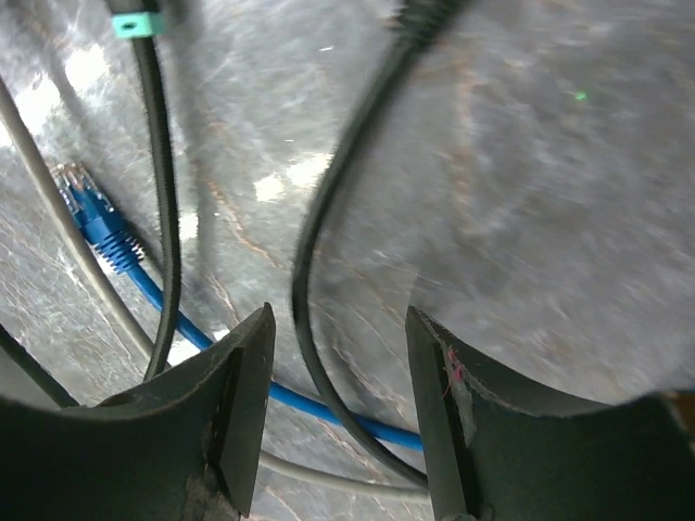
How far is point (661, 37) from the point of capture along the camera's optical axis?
97mm

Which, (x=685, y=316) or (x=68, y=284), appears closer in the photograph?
(x=685, y=316)

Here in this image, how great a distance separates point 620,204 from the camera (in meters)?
0.12

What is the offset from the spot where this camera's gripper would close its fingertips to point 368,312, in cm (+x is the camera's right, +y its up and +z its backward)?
(1.1, 0.2, -1.0)

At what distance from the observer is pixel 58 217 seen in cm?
15.3

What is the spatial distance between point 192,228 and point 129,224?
0.03m

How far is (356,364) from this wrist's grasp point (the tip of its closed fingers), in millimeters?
33

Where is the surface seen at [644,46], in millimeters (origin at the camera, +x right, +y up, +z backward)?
(70, 51, -99)

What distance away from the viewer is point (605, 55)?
0.10 m

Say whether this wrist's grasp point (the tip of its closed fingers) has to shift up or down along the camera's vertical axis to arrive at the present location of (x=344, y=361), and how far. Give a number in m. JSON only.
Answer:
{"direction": "down", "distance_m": 0.021}

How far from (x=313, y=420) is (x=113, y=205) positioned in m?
0.13

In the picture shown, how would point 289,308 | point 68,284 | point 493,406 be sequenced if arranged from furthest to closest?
point 68,284
point 289,308
point 493,406

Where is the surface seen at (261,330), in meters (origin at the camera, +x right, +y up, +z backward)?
(-0.025, -0.021, -0.127)

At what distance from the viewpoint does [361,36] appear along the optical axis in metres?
0.11

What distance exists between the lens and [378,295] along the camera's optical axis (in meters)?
0.15

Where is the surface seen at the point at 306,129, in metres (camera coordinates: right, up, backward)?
(-0.012, 0.040, -0.129)

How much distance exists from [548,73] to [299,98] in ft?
0.22

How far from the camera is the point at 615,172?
0.374 feet

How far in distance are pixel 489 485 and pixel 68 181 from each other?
16.6 centimetres

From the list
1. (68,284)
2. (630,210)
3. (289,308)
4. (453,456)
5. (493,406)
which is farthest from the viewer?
(68,284)

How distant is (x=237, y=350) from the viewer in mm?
105

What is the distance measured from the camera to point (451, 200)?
129 millimetres

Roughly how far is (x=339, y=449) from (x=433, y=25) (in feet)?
0.60

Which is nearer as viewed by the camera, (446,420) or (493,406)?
(493,406)

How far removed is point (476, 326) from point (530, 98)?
77 millimetres

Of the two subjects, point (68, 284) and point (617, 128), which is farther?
point (68, 284)

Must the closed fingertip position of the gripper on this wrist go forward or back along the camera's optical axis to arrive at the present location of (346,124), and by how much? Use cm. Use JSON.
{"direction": "back", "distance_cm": 2.4}
